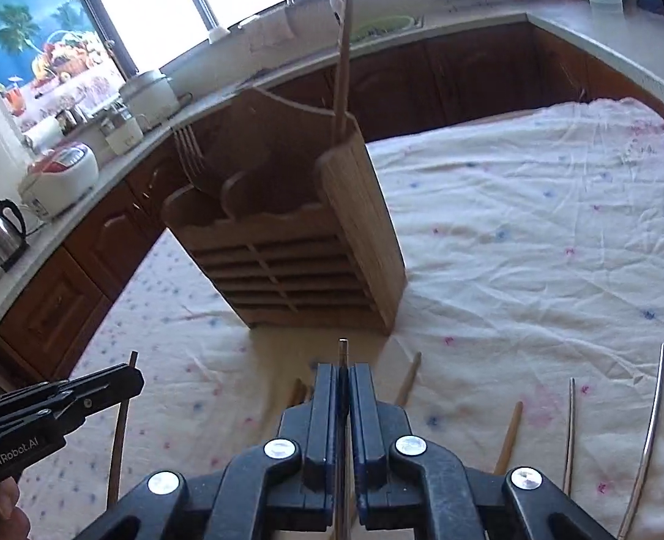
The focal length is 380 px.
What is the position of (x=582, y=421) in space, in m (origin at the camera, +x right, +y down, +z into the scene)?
(0.143, 0.086, 0.167)

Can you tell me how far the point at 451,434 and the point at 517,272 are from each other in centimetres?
13.7

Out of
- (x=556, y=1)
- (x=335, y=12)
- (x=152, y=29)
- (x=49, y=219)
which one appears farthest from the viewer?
(x=152, y=29)

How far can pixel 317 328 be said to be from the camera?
30.7 centimetres

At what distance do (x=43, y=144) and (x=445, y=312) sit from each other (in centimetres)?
190.9

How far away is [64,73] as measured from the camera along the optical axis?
1.519 meters

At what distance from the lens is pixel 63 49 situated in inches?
58.73

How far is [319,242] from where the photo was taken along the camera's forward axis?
9.10 inches

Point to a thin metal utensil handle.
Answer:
[343, 531]

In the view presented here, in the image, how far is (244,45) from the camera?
165.0cm

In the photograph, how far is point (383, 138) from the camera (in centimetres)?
130.9

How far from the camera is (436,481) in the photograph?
65mm

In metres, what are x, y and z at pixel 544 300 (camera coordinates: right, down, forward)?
(0.151, 0.021, 0.237)

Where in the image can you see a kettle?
(3, 231)

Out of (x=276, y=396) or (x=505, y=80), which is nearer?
(x=276, y=396)

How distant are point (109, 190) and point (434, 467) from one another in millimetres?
1389

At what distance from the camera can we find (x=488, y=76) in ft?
3.420

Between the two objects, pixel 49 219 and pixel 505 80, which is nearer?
pixel 505 80

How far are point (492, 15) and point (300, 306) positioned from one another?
1.180m
